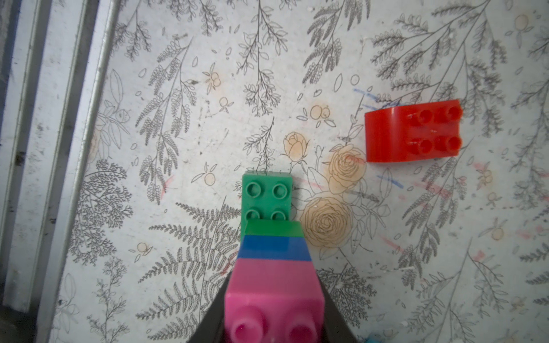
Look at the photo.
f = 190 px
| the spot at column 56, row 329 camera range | 16 centimetres |
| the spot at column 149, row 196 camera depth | 14 centimetres |
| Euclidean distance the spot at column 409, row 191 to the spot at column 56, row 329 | 30 centimetres |
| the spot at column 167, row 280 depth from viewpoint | 15 centimetres |
